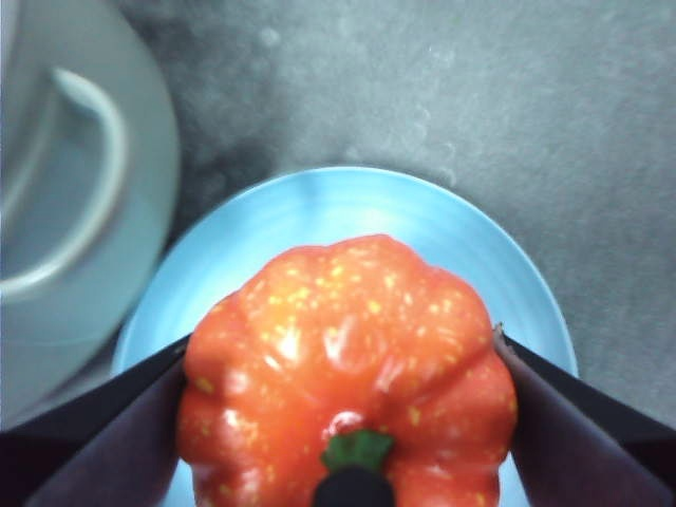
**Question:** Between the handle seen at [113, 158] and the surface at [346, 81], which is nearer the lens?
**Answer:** handle seen at [113, 158]

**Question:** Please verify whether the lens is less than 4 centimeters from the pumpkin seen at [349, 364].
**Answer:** no

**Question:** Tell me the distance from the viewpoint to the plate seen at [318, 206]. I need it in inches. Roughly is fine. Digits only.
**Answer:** 10

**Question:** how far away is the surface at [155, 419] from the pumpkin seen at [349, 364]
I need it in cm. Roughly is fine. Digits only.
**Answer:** 4

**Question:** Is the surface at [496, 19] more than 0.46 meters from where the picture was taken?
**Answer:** no

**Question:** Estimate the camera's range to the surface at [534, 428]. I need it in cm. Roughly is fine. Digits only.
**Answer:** 10

